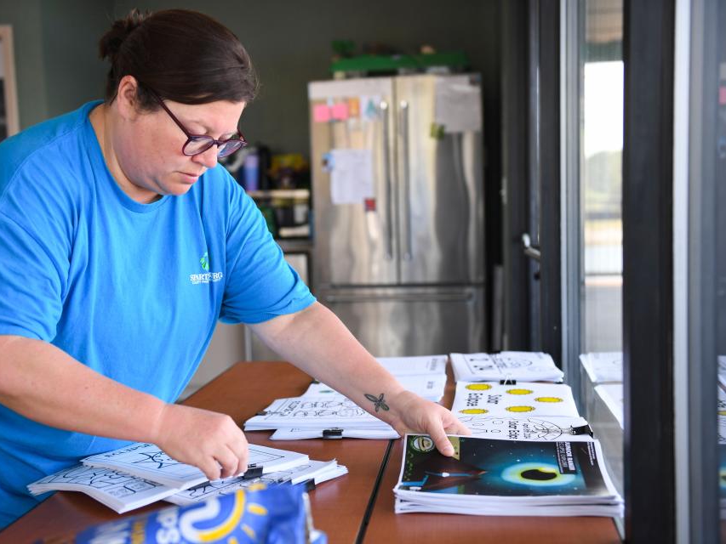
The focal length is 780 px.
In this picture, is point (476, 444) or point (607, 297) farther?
point (607, 297)

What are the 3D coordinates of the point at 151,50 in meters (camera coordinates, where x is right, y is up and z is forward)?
(-0.31, 0.33, 1.16)

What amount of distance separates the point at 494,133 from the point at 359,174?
41.1 inches

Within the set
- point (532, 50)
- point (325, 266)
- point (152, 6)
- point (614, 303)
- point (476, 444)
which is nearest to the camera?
point (476, 444)

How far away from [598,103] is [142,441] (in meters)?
1.40

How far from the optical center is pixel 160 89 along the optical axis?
1.15 meters

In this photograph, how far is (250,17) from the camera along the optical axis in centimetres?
505

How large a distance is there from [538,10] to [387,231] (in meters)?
1.80

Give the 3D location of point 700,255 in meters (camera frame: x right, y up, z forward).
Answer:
(0.44, 0.02, 1.03)

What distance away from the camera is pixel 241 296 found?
1.47 m

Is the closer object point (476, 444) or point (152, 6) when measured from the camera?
point (476, 444)

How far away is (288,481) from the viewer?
3.65 feet

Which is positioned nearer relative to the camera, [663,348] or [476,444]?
[663,348]

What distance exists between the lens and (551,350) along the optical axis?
7.57 feet

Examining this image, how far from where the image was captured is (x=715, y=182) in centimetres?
101

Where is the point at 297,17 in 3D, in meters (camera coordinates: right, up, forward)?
(-0.42, 1.64, 5.03)

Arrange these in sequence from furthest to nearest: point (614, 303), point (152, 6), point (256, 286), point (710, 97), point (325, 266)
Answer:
point (152, 6), point (325, 266), point (614, 303), point (256, 286), point (710, 97)

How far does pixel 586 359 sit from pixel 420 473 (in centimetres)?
118

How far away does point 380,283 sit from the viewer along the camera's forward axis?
432 centimetres

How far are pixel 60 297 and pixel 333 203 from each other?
3.23m

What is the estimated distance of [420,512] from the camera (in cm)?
104

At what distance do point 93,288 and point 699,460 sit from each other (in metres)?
0.90

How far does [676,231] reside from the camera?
1.01 metres
